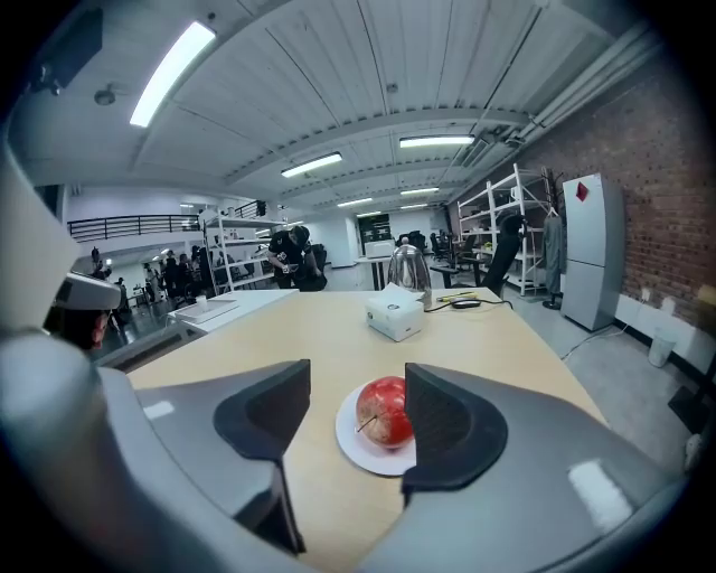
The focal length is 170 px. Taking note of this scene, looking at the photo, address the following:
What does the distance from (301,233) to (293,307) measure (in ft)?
4.385

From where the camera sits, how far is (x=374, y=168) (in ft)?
12.343

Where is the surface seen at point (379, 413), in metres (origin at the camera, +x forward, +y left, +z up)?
(0.139, -0.021, -0.130)

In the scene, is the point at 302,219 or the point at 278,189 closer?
the point at 278,189

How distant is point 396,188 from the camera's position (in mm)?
4734

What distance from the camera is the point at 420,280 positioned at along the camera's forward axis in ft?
1.673

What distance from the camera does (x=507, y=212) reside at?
8.130 feet

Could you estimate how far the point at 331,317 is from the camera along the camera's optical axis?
571 mm

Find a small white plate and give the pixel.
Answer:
[360, 450]

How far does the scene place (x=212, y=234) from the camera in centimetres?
271.4

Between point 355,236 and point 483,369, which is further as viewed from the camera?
point 355,236

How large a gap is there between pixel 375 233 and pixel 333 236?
132.4cm

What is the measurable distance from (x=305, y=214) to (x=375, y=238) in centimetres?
248.0

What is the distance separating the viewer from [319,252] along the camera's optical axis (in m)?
2.948

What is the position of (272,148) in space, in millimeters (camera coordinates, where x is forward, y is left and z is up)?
(2197, 1410, 2186)

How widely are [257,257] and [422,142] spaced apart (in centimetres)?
390.8

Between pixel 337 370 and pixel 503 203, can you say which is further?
pixel 503 203

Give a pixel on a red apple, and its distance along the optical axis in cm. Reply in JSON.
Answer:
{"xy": [384, 410], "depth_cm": 13.8}

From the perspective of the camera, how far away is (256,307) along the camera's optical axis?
758mm
